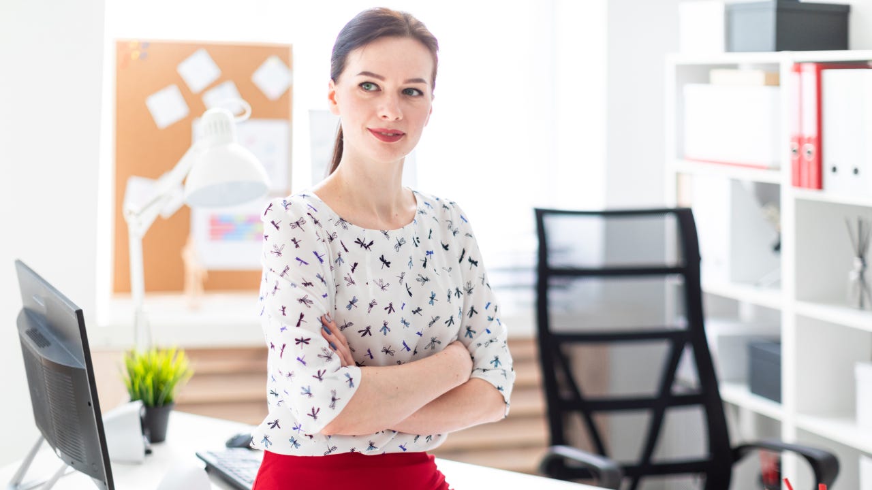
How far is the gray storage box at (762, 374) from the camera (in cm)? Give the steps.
Opposite edges: (764, 339), (764, 398)
True size ≈ 17.9 cm
Size in pixels = 398 - 339 = 59 px
Focal length ≈ 890 px
Depth = focal length × true size / size in pixels = 890 × 17.9 / 59 = 270.0 cm
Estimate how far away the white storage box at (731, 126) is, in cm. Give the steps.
Opposite edges: (682, 125), (780, 125)
True size ≈ 30.2 cm
Size in pixels = 780 - 682 = 98 px
Depth = focal length × true size / size in pixels = 890 × 30.2 / 98 = 274.3 cm
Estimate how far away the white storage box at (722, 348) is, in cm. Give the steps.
Opposite edges: (678, 378), (777, 325)
True size ≈ 36.9 cm
Size in pixels = √((777 - 678)² + (378 - 325)²) = 112 px
Depth = focal length × true size / size in pixels = 890 × 36.9 / 112 = 293.2 cm
